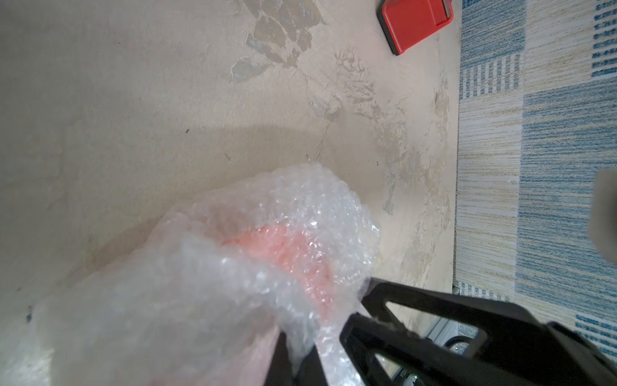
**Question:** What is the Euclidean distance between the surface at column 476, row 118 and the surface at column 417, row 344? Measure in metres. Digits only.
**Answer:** 0.585

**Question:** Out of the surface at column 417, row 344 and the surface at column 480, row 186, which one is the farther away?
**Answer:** surface at column 480, row 186

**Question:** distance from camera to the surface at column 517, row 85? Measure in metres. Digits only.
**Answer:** 0.443

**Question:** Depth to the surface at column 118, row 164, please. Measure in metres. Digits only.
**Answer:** 0.112

